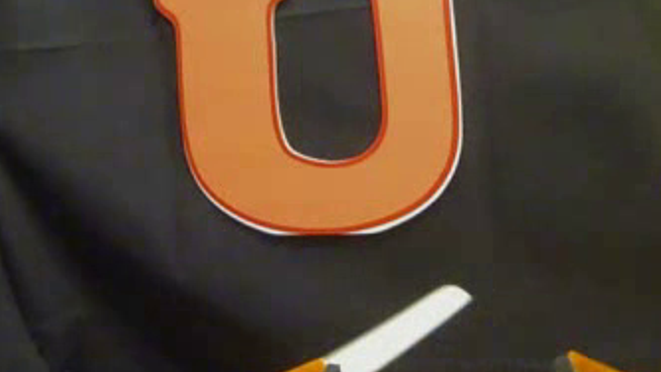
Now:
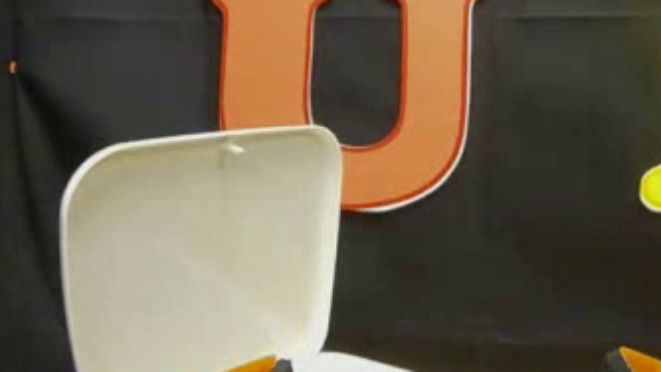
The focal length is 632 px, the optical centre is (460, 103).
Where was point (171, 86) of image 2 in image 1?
[130, 112]
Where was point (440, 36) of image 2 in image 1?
[418, 21]
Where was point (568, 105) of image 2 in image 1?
[580, 86]
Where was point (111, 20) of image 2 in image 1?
[60, 45]
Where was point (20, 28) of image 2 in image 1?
out of view
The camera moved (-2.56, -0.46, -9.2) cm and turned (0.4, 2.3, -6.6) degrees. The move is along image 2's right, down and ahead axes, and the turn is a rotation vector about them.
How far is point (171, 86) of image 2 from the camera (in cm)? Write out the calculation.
In image 1: (130, 112)
Lens distortion: too large to triangulate
Depth ≈ 61.6 cm
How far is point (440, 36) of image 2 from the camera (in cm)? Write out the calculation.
In image 1: (418, 21)
Lens distortion: too large to triangulate
Depth ≈ 60.2 cm
